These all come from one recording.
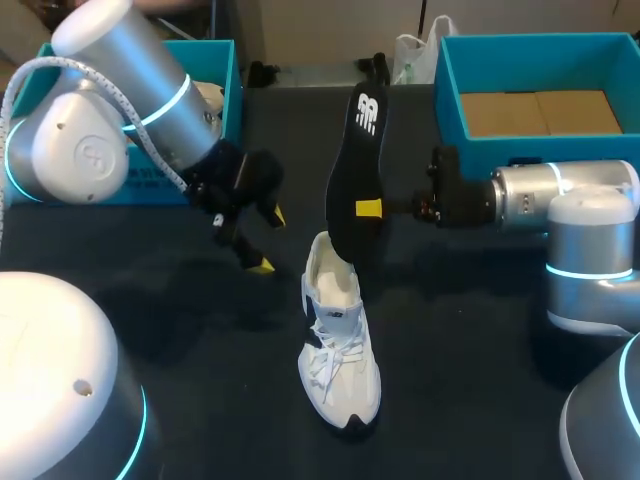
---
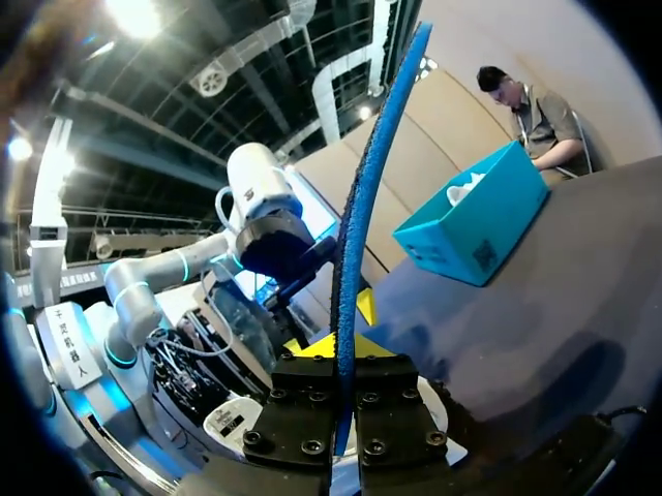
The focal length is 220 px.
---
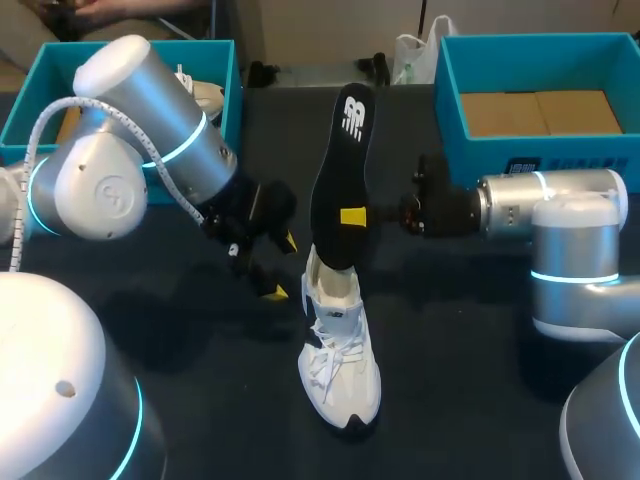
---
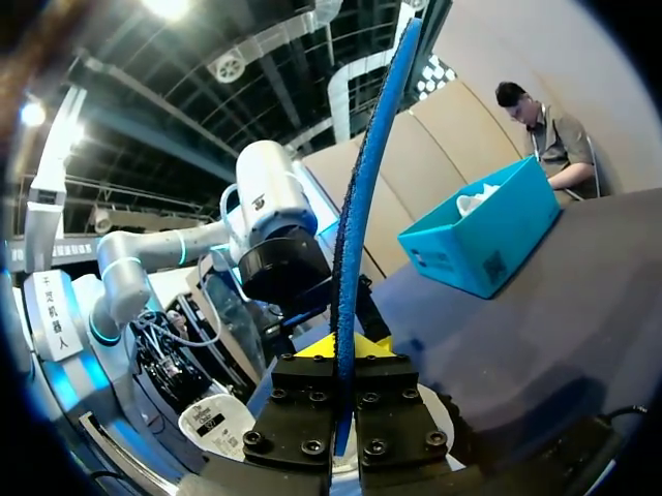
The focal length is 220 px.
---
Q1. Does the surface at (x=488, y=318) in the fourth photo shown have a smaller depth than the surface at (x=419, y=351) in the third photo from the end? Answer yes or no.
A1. yes

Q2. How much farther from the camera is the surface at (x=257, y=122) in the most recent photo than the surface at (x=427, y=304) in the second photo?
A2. 3.78 metres

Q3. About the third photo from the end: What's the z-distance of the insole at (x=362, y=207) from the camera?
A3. 0.07 metres

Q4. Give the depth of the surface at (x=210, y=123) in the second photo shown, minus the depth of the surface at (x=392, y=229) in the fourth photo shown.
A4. 1.26 metres

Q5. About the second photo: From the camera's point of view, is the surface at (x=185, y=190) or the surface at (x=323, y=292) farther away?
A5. the surface at (x=185, y=190)

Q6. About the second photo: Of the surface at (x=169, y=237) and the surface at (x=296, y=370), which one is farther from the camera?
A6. the surface at (x=169, y=237)

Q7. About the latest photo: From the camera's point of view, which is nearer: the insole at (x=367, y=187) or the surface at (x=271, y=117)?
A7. the insole at (x=367, y=187)

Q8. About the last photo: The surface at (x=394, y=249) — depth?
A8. 2.03 metres

